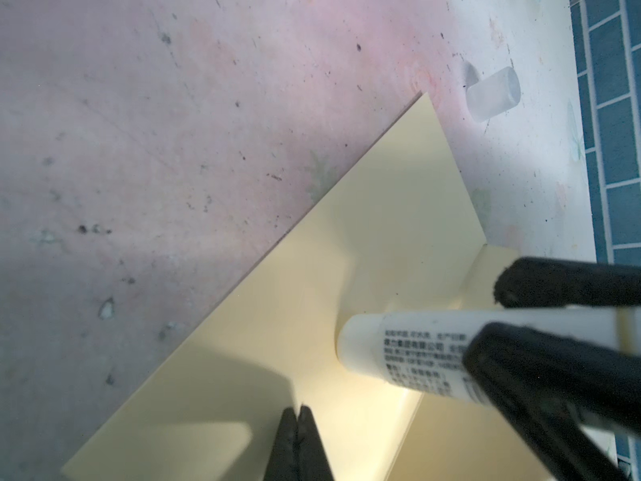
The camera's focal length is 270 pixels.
Which is further into the scene, the plain yellow envelope seen at column 335, row 271 or the small translucent cap seen at column 492, row 93? Answer: the small translucent cap
For this photo, is the glue stick seen at column 400, row 349 or the spot at pixel column 364, row 35 closer to the camera? Answer: the glue stick seen at column 400, row 349
Say whether the spot at pixel column 341, row 304 is located less than 80 mm from the camera that shot this. Answer: no
What depth does the camera see the spot at pixel column 516, row 294 at? A rough figure will do. Answer: 81 mm
Estimate depth: the spot at pixel column 187, row 154. A rough figure will do. Answer: 85 mm
Compute the depth of the spot at pixel column 82, row 415 in camera coordinates. A rough figure will do. Answer: 59 mm
Distance from the small translucent cap seen at column 492, row 93 to the plain yellow envelope seen at column 335, row 271? A rough figure will do. Answer: 181 mm
